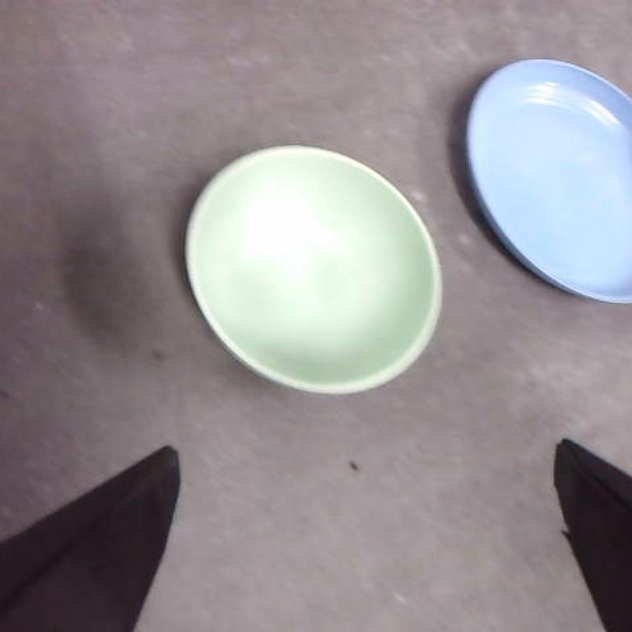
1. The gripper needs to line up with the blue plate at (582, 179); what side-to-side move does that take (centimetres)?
right by 16.9 centimetres
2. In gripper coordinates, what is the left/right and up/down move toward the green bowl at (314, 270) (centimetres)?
left by 3.5 centimetres and down by 3.0 centimetres
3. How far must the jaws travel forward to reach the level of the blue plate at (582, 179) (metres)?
0.380 metres
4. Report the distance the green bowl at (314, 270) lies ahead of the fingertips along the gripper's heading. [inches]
9.7 inches
